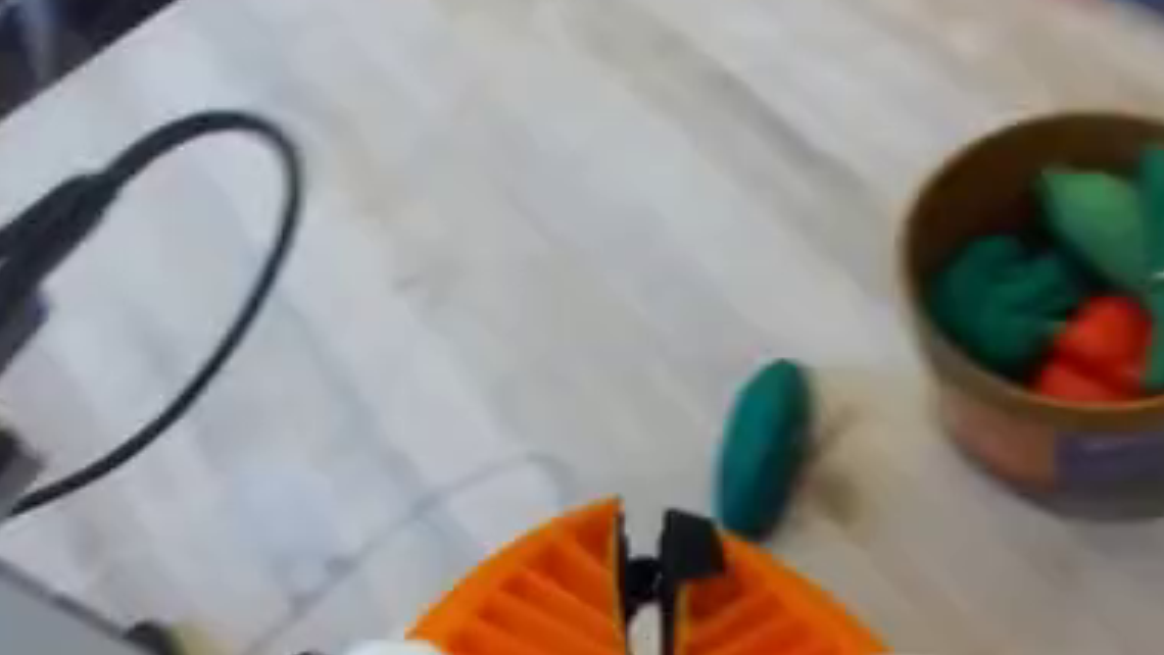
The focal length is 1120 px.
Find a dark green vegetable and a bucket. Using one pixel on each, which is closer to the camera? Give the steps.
Dark green vegetable: pixel (764, 442), depth ≈ 48.9 cm
Bucket: pixel (1085, 457), depth ≈ 42.2 cm
Depths: 42.2 < 48.9
Answer: bucket
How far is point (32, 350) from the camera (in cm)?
67.0
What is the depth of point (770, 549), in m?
0.498
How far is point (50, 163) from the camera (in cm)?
74.5
